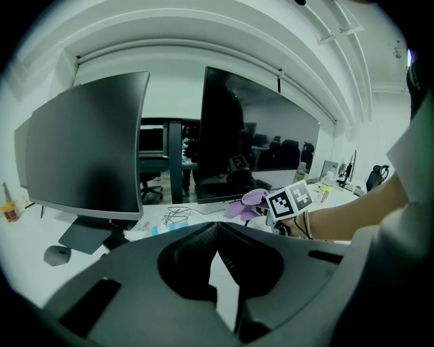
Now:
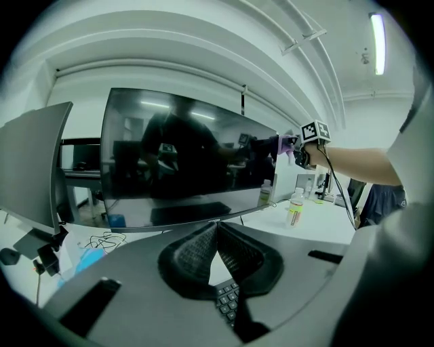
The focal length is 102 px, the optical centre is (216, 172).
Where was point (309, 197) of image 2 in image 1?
[332, 183]
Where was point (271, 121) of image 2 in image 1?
[303, 106]
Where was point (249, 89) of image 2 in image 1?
[285, 73]
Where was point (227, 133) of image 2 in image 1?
[291, 121]
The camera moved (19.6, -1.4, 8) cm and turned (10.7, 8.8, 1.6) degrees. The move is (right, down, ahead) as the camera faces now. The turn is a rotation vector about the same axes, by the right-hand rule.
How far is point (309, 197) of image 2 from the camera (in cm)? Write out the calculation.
Same point in image 1: (332, 183)
Lens distortion: too large to triangulate
Depth ≈ 89.5 cm
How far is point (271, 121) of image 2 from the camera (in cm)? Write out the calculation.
Same point in image 1: (303, 106)
Lens distortion: too large to triangulate
Depth ≈ 103.5 cm
